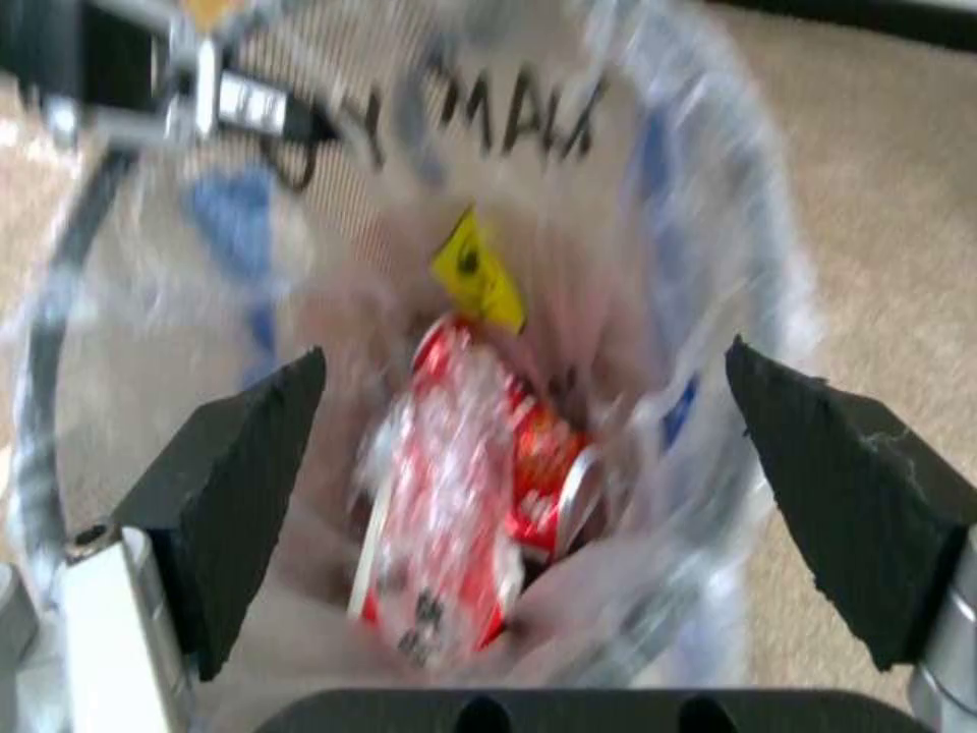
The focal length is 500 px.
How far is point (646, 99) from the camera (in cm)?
19.9
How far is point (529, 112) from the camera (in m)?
0.234
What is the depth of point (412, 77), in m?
0.239
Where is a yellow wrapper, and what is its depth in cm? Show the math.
Position in the image: (478, 270)
Endpoints: (450, 295), (502, 265)
Apparent span = √((502 - 450)² + (295 - 265)²) = 60 px
True span ≈ 3.3 cm
Depth = focal length · true span / apparent span = 500 · 3.3 / 60 = 27.5 cm
